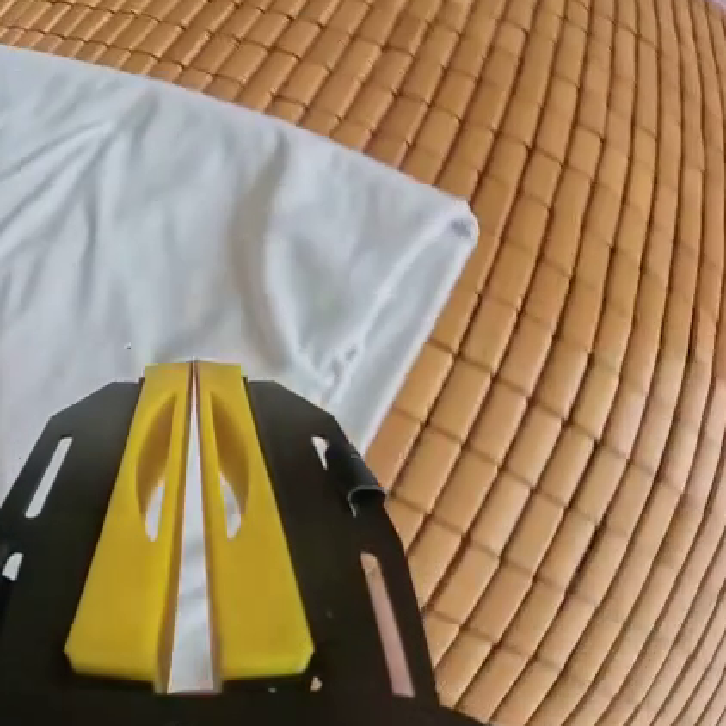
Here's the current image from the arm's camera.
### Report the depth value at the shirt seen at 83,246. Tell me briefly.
The camera is 25.6 cm from the shirt seen at 83,246.

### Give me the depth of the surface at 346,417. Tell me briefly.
Depth: 25.7 cm.

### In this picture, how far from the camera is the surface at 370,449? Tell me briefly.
Around 25.7 cm.

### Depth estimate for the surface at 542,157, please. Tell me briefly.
That's 31.9 cm.

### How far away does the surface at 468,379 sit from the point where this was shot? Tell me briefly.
About 27.2 cm from the camera.

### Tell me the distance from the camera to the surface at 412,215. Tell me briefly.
The surface at 412,215 sits about 28.7 cm away.

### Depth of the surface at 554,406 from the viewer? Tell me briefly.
It's roughly 27.7 cm from the lens.

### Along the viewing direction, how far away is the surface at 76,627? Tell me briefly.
5.2 cm.

